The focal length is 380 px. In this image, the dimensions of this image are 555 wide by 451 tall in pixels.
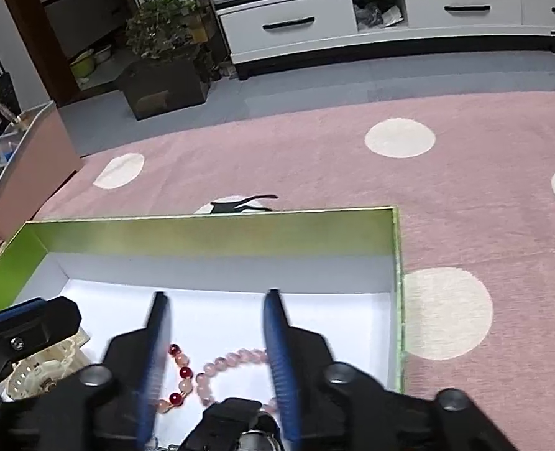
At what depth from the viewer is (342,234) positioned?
0.689ft

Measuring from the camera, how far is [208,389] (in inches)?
8.37

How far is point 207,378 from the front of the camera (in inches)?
8.59

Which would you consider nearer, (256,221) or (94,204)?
(256,221)

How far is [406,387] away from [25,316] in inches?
7.64

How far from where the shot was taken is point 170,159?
1.411 ft

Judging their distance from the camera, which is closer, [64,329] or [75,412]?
[75,412]

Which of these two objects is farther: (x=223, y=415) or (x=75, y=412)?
(x=223, y=415)

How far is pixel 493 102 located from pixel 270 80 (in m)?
1.45

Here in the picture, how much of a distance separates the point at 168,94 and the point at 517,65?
1.63 m

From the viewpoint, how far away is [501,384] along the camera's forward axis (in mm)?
176

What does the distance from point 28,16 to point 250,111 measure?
1.83 metres

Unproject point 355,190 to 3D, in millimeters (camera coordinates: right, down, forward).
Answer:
(68, -29, 326)

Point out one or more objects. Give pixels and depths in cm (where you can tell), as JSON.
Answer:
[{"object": "dotted cloth", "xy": [536, 237], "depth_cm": 24.0}, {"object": "pink bead bracelet", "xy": [232, 361]}, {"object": "green box", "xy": [213, 224], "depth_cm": 22.3}]

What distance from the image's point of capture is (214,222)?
22.1 cm

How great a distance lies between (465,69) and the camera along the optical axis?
1407 millimetres

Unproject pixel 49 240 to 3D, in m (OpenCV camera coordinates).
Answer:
(-0.182, 0.014, 0.270)

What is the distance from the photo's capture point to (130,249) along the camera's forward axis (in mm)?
254
